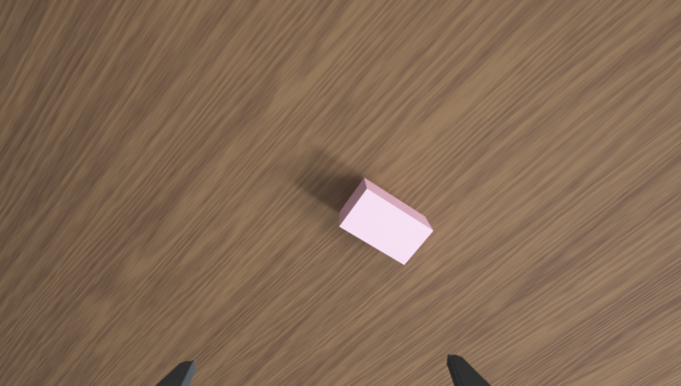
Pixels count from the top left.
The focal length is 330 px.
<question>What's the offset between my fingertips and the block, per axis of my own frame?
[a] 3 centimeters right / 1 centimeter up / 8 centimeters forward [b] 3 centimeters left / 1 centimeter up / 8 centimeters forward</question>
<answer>a</answer>
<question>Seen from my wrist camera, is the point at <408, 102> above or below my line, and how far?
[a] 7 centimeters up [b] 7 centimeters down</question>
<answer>a</answer>
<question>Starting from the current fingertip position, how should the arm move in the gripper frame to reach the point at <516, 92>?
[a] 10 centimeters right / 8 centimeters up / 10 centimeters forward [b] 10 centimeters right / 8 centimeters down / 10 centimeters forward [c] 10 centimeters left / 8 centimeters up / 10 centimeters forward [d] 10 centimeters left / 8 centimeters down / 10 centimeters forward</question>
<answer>a</answer>
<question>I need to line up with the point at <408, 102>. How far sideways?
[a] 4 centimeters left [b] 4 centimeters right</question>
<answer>b</answer>
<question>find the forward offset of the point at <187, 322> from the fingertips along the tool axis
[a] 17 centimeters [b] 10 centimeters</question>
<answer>b</answer>
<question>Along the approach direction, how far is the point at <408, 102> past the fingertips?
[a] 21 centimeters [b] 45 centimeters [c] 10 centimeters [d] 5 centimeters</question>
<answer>c</answer>
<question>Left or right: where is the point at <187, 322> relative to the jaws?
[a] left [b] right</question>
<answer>a</answer>
